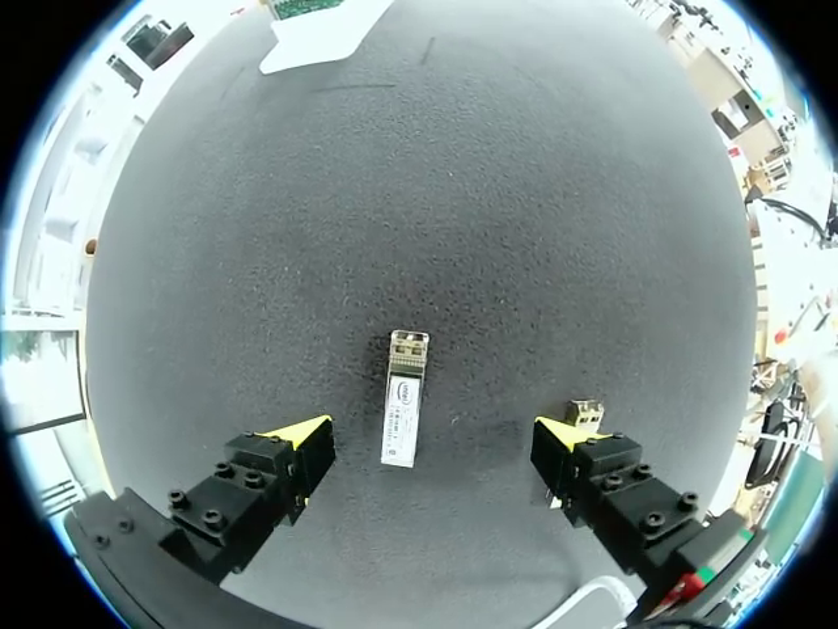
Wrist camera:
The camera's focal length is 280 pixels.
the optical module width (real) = 13 mm
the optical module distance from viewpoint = 101 mm
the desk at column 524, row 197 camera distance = 113 mm
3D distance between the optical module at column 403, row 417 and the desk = 109 mm
